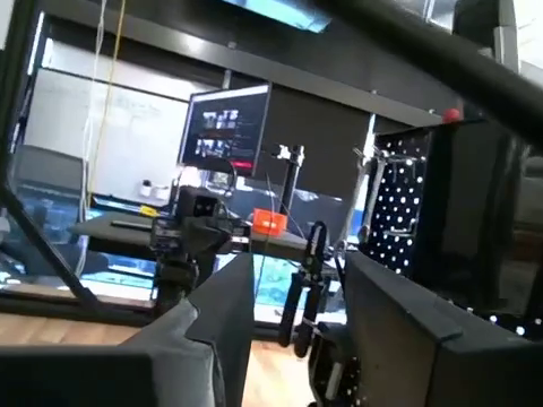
Is the camera more than 1.1 m away from the spot at pixel (76, 39)? Write 1 for yes and 0 for no. 1
Depth estimate for the spot at pixel (105, 174), please. Use meters. Just the number. 2.72
How far is the spot at pixel (84, 114) from me, looking through this camera (meters)? Just the number. 2.69
How far apart, point to point, are the spot at pixel (118, 219) and the spot at pixel (76, 39) (meters)? Just the number. 2.05
Compare the depth of the spot at pixel (118, 219) and the spot at pixel (266, 78); which is closer to the camera? spot at pixel (118, 219)
Not the pixel distance, the real one: how far is the spot at pixel (316, 390) from the spot at pixel (84, 114) (meters)? Just the number. 2.84
